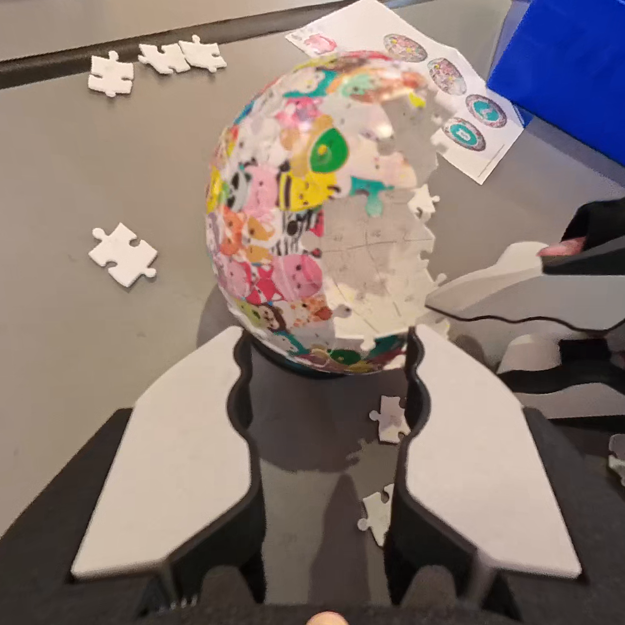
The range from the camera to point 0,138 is 25.0 cm.
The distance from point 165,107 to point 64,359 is 18.9 cm.
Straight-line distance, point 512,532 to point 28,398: 20.0 cm.
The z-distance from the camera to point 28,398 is 18.2 cm.
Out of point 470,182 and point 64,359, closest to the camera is point 64,359.
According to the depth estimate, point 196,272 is 23.7 cm from the camera.
